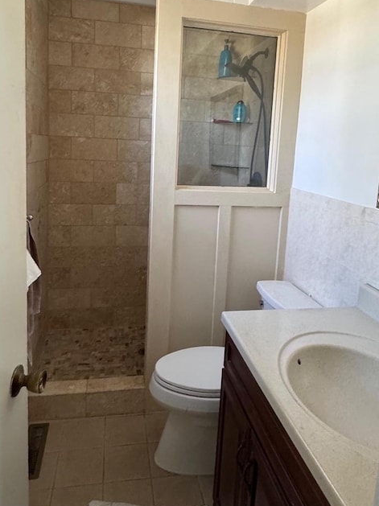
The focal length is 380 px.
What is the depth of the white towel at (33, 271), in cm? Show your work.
Opposite edges: (28, 250), (28, 289)
Physical size ≈ 13.8 cm
Size in the image = 289 − 250 = 39 px
Depth = focal length × physical size ÷ size in the image = 380 × 13.8 ÷ 39 = 134.5 cm
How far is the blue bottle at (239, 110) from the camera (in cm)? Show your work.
Opposite edges: (239, 100), (239, 123)
Physical size ≈ 13.7 cm
Size in the image = 123 − 100 = 23 px
Depth = focal length × physical size ÷ size in the image = 380 × 13.7 ÷ 23 = 226.3 cm
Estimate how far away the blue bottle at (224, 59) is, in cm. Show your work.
Opposite edges: (227, 39), (224, 78)
Physical size ≈ 22.3 cm
Size in the image = √((227 − 224)² + (78 − 39)²) = 39 px
Depth = focal length × physical size ÷ size in the image = 380 × 22.3 ÷ 39 = 217.3 cm
